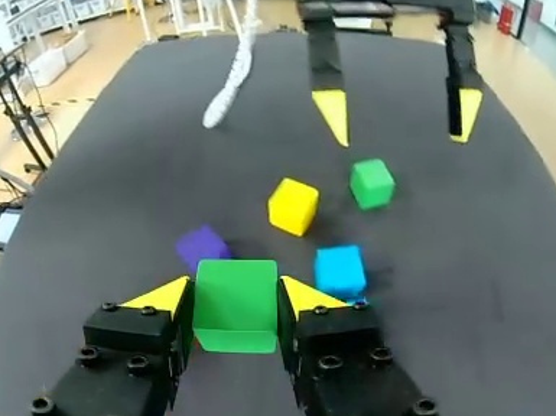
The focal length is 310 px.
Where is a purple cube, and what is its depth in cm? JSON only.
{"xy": [200, 244], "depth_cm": 21.9}
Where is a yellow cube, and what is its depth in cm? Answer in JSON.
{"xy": [292, 202], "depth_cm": 24.0}
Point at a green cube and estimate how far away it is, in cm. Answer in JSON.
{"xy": [370, 181], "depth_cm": 24.8}
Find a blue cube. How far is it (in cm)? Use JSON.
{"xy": [338, 266], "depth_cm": 19.7}
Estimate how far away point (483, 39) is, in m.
2.406
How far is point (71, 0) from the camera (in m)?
3.590
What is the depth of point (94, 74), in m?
2.336
